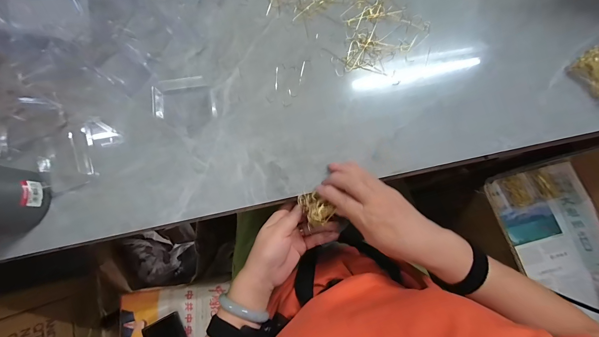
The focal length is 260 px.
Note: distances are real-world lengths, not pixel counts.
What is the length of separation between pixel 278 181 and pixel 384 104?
19.3 centimetres

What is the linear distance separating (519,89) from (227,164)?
43.5 centimetres

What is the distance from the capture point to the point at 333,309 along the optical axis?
0.922ft

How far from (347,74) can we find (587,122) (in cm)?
36.6

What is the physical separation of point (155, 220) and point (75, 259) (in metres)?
0.411

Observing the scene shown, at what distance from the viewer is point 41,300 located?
1.654 feet

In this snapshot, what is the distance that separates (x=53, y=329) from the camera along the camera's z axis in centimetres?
51.6

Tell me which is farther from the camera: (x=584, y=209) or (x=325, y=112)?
(x=584, y=209)

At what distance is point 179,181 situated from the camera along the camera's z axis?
0.361 metres

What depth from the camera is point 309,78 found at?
0.389 metres

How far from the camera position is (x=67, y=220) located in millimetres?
352

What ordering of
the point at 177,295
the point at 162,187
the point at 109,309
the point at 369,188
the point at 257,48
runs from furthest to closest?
the point at 109,309 > the point at 177,295 > the point at 257,48 > the point at 162,187 > the point at 369,188

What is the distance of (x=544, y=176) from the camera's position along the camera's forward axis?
64.0cm

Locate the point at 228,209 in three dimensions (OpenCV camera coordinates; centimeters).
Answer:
(-9.6, 5.6, 35.6)

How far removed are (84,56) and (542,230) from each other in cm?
96.9

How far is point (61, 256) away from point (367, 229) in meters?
0.646

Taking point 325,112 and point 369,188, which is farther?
point 325,112

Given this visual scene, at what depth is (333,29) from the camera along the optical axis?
40.8 cm

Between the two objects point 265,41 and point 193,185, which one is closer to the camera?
point 193,185

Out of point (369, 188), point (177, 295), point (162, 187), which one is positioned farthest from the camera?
point (177, 295)

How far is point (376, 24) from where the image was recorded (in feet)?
1.346

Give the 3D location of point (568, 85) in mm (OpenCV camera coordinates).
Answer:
(408, -126, 400)

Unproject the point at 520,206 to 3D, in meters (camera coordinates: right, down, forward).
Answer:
(0.520, 0.090, 0.621)
